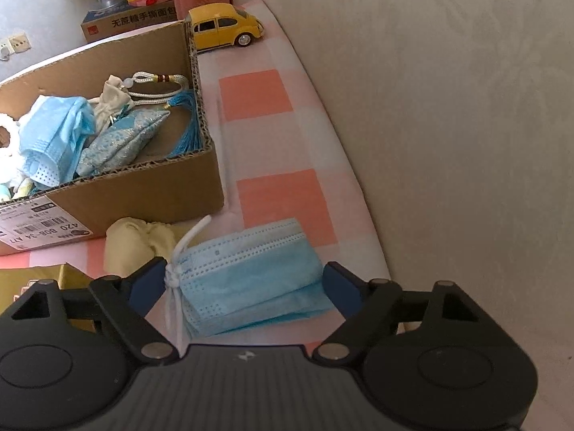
Prompt: What length does the blue mask @ [257, 275] have (meters)? A rough figure will do.
Response: I make the blue mask @ [257, 275] about 0.08 m.

Prompt: What's the camera depth reading for the blue mask @ [257, 275] (meters)? A rough figure will do.
Response: Depth: 0.15 m.

Prompt: Give me the depth of the yellow toy car @ [219, 23]. (Unit: meters) A rough figure will do.
Response: The camera is 0.27 m from the yellow toy car @ [219, 23].

Prompt: Ignore everything else; how wide is the blue mask @ [257, 275] (meters)? A rough figure will do.
Response: It's about 0.05 m across.

